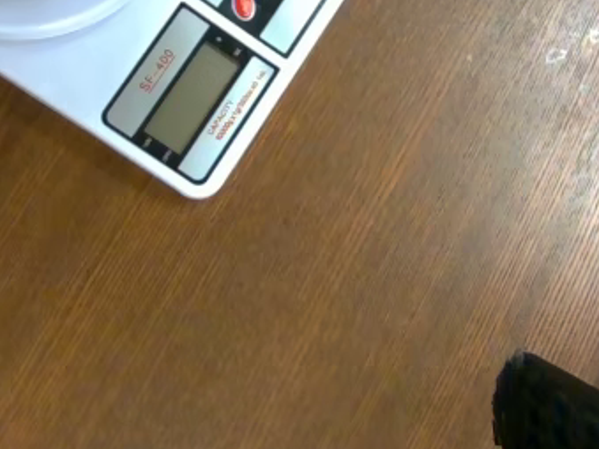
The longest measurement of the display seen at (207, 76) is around 5.0 centimeters.
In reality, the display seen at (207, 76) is 2.1 centimeters wide.
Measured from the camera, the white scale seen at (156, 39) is 26.6 centimeters away.
